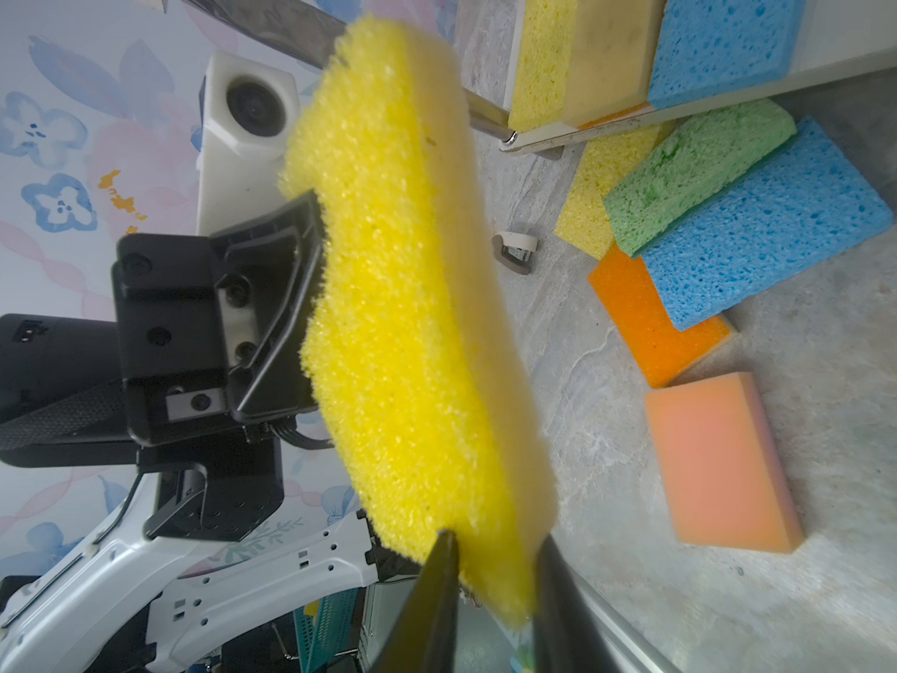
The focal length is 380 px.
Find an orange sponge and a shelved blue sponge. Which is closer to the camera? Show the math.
Orange sponge: pixel (648, 326), depth: about 30.3 cm
Shelved blue sponge: pixel (725, 40), depth: about 20.8 cm
Compare the depths: 20.8 < 30.3
Answer: shelved blue sponge
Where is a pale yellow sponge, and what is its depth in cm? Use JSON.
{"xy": [539, 59], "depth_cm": 33.1}
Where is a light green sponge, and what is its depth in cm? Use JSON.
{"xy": [701, 168], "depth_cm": 24.8}
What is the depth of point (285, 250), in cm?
12.7
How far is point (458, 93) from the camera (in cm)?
8.4
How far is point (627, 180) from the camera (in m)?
0.306
